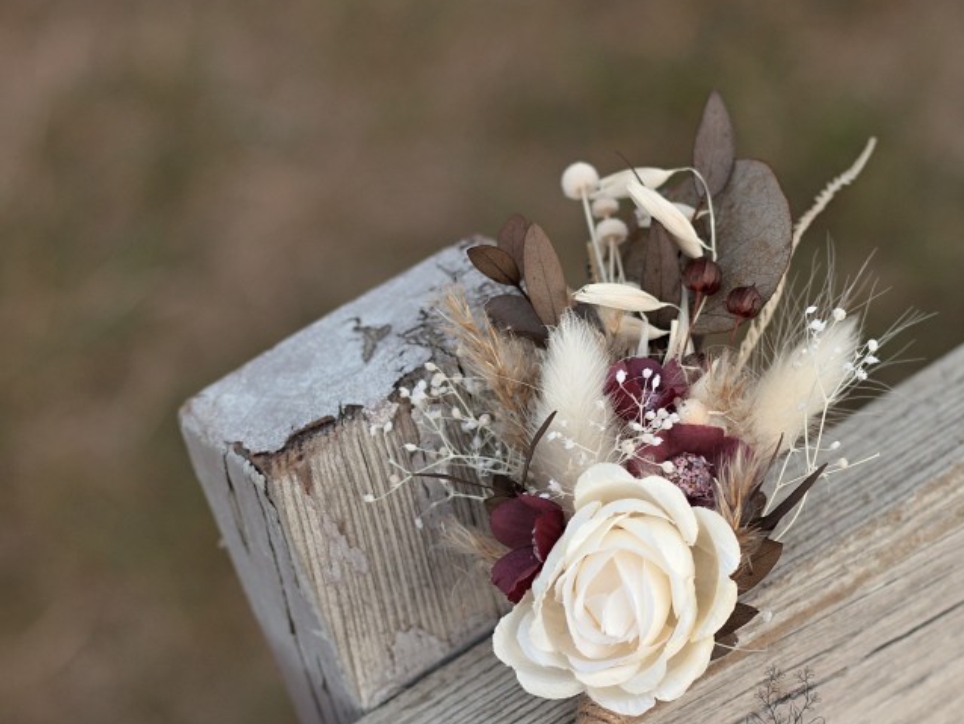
| the dried flower boutonniere @ (x=639, y=445) z-depth (millimetres) | 340 |
| viewer distance to the ivory rose bloom (millimetres) | 330 |
| distance the dried flower boutonniere @ (x=639, y=445) to the ivory rose bloom @ (x=624, y=596) (millimetres) | 27 |
| viewer distance to the spot at (x=642, y=569) (millimetres) | 329 |
